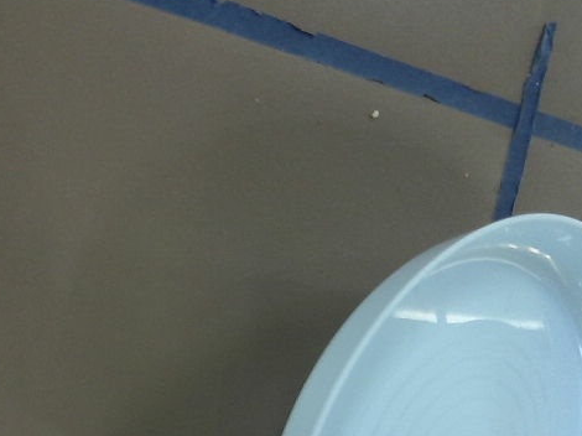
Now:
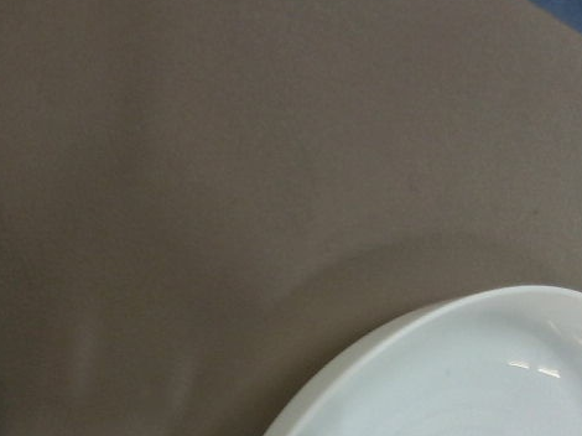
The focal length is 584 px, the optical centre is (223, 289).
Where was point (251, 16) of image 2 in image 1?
out of view
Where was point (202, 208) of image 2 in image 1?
out of view
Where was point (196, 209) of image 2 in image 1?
out of view
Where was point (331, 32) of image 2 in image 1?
out of view
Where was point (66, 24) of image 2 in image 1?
out of view
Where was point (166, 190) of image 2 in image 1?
out of view
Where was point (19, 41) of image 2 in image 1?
out of view
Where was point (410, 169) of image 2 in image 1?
out of view
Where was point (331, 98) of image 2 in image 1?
out of view
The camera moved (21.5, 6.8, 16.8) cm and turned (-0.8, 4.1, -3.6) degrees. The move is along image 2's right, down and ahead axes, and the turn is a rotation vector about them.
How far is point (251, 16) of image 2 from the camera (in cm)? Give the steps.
Same point in image 1: out of view, so can't triangulate
Estimated depth ≈ 13.3 cm
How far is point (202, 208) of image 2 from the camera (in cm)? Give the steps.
Same point in image 1: out of view, so can't triangulate
Estimated depth ≈ 13.6 cm
